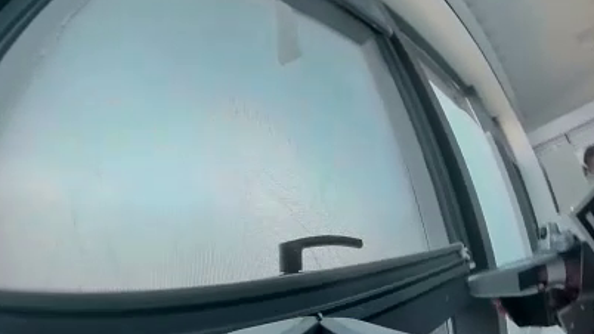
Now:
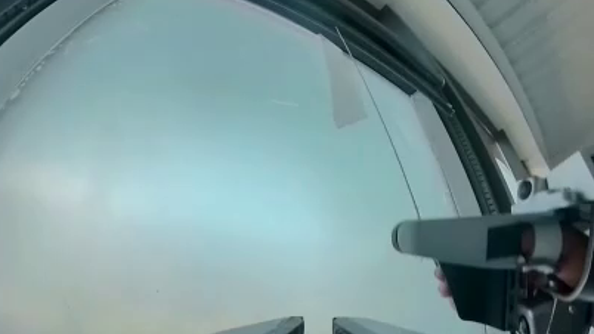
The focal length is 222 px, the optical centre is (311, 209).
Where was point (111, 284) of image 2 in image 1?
[118, 151]
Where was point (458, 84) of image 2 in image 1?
[425, 42]
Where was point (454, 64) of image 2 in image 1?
[415, 19]
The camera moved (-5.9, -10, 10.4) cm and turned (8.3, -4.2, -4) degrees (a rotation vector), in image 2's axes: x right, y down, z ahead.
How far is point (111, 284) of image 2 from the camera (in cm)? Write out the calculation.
Same point in image 1: (118, 151)
Lens distortion: too large to triangulate
Depth ≈ 11.8 cm
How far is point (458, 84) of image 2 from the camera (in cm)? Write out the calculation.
Same point in image 1: (425, 42)
Lens distortion: too large to triangulate
Depth ≈ 130.0 cm
